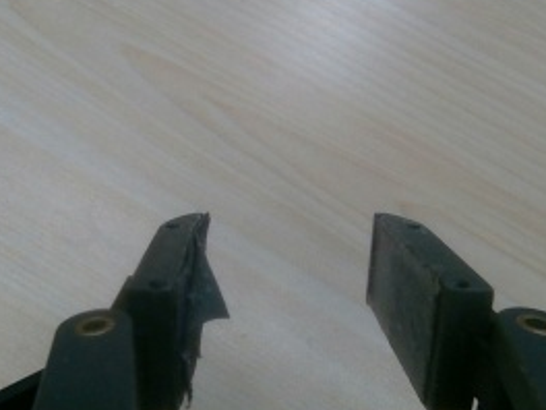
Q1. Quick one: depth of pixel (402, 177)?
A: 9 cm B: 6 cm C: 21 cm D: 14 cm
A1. C

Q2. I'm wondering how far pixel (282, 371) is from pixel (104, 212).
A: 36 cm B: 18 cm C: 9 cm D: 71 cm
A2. C

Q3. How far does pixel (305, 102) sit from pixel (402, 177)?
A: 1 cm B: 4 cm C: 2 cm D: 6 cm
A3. D

